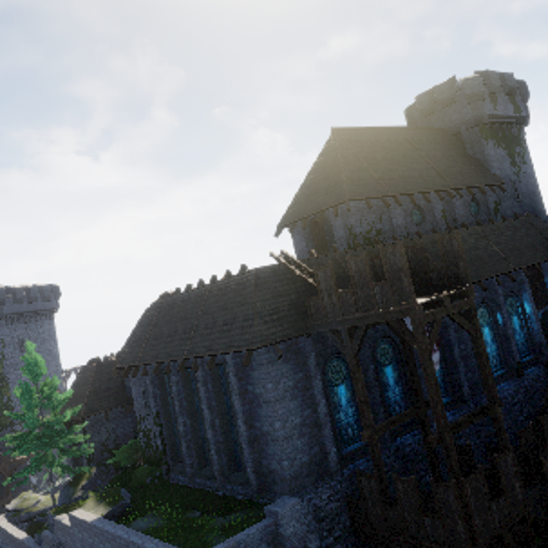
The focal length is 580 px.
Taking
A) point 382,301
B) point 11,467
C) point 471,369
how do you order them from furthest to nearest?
point 11,467 > point 471,369 > point 382,301

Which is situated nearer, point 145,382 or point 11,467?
point 145,382

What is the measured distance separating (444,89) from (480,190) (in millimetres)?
8970

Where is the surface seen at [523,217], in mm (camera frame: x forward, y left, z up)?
(38689, -17778, 3896)

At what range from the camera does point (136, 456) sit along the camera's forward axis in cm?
3938

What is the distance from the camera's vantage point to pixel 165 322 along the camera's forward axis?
33445 millimetres

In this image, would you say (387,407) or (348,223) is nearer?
(387,407)

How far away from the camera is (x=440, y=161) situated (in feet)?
126

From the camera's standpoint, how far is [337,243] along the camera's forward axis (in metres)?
33.1

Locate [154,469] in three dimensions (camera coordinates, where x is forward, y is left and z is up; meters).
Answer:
(35.13, 6.03, -10.27)

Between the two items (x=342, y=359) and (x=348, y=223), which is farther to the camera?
(x=348, y=223)

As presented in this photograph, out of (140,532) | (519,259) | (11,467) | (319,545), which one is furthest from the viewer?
(11,467)

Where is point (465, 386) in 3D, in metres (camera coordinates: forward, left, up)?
(29.90, -10.05, -5.75)

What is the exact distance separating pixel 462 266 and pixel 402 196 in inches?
550

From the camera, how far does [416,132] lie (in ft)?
132

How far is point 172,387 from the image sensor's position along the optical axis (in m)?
31.0

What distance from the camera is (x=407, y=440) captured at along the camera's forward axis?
2748cm

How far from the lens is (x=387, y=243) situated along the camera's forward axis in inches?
1229

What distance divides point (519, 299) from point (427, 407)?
13.7 m

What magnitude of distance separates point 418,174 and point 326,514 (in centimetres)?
2104

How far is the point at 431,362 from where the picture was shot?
19.6 metres

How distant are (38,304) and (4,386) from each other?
33.5 ft

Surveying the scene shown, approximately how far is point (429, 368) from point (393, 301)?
2.56m
